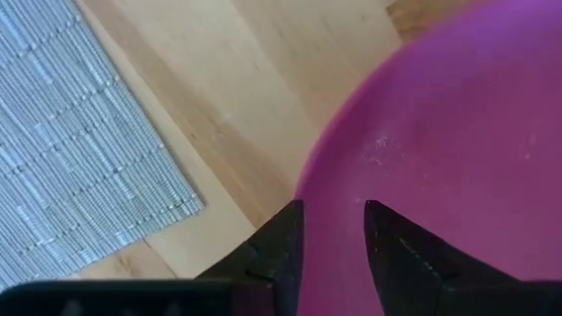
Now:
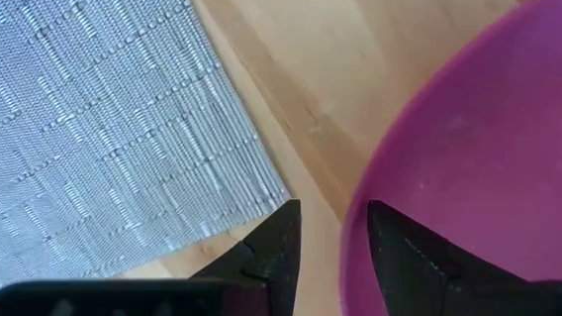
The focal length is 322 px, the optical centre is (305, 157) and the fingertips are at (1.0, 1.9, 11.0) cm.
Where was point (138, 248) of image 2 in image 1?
[52, 264]
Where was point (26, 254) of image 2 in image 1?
out of view
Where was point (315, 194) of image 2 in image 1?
[226, 199]
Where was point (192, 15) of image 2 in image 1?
[85, 29]
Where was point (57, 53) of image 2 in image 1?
out of view
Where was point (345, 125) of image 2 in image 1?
[246, 132]
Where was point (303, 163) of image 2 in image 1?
[210, 169]
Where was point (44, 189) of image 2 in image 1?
out of view
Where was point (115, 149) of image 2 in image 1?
[18, 165]
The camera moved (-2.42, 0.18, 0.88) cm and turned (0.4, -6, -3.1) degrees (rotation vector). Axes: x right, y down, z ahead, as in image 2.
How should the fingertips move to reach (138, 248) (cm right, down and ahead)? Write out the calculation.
In image 1: (52, 264)
Lens distortion: small
Without the rotation = (52, 264) rotated by (-0.4, 6, 3.1) degrees = (97, 247)
Parallax in x = 97 - 138 = -41 px
Pixels from centre = 97 - 305 = -208 px
Depth = (focal length × move right - pixels from centre × move ahead) / parallax = (322 × (-2.42) - (-208) × 0.88) / (-41) = (-779.24 - (-183.04)) / (-41) = -596.2 / (-41) = 14.5 cm
Right of the camera = (x - centre x) × depth / focal length = (138 - 305) × 14.5 / 322 = -7.5 cm
Down from the camera = (y - centre y) × depth / focal length = (248 - 157) × 14.5 / 322 = 4.1 cm
From the fingertips = (right, down, depth) - fingertips = (-7.5, 4.1, 14.5) - (1.0, 1.9, 11.0) = (-8.5, 2.2, 3.5) cm
Is that point where the fingertips would close? no
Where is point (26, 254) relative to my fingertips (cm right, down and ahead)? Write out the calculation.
In image 1: out of view, so can't triangulate
Estimated depth ≈ 15.5 cm
Right of the camera ≈ -13.7 cm
Down from the camera ≈ 4.7 cm
From the fingertips = (right, down, depth) - fingertips = (-13.7, 4.7, 15.5) - (1.0, 1.9, 11.0) = (-14.7, 2.8, 4.5) cm
Is that point where the fingertips would close? no
